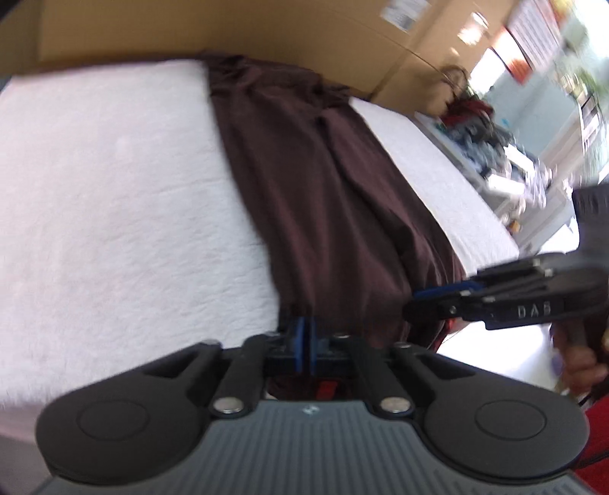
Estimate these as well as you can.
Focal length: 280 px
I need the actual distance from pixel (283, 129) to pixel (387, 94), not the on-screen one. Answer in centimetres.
42.1 cm
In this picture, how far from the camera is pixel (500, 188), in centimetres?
61.4 cm
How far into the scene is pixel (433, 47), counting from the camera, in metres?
0.464 m
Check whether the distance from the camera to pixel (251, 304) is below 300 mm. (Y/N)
Y
